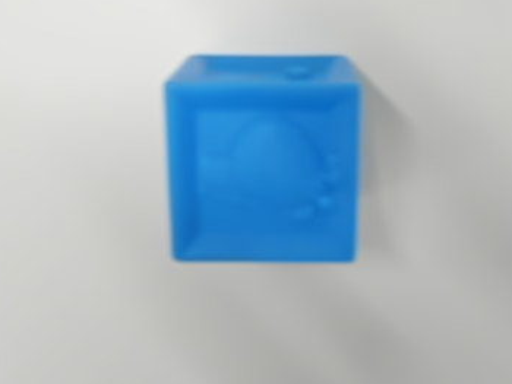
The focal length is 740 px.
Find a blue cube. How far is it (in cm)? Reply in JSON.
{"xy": [262, 127], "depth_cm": 20.4}
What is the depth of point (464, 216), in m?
0.27
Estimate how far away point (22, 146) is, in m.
0.26
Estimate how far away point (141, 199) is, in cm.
26.4
